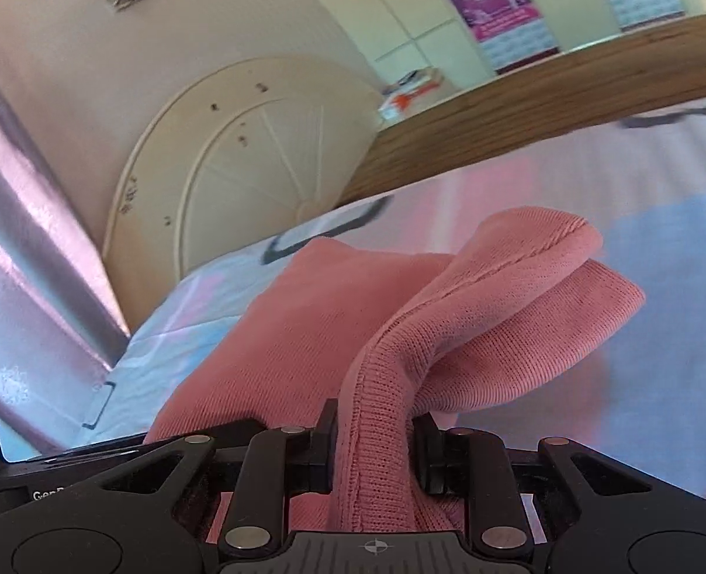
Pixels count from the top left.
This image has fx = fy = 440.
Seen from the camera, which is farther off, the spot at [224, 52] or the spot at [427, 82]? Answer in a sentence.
In terms of distance to the camera, between the spot at [224, 52] and the spot at [427, 82] the larger belongs to the spot at [427, 82].
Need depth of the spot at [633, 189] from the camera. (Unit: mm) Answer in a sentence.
The spot at [633, 189] lies at roughly 302 millimetres from the camera.
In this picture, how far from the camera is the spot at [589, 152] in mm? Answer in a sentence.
In this image, the depth of the spot at [589, 152] is roughly 370 millimetres.
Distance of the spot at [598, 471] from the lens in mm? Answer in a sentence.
The depth of the spot at [598, 471] is 70 millimetres.
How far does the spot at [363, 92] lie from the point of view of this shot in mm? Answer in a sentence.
Along the camera's viewing axis, the spot at [363, 92] is 2139 millimetres out.
